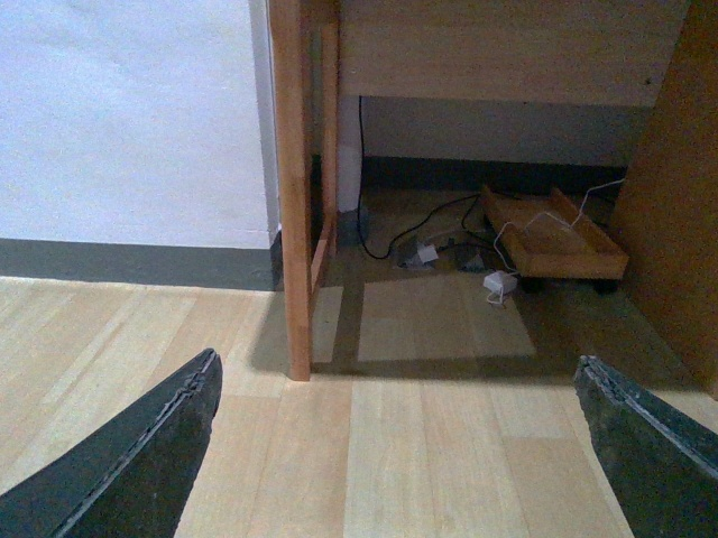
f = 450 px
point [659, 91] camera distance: 103.5 cm
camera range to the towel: no towel visible
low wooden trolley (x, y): [555, 241]
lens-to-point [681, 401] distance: 77.6 cm
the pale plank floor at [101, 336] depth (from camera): 87.9 cm
